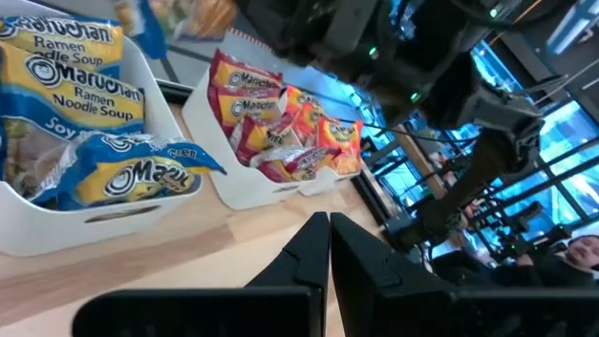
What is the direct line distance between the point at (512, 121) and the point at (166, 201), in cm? 44.3
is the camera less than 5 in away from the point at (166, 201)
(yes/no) no
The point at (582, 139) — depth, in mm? 2531
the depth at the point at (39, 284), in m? 0.227
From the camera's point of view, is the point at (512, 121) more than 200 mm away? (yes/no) yes
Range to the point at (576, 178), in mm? 2545
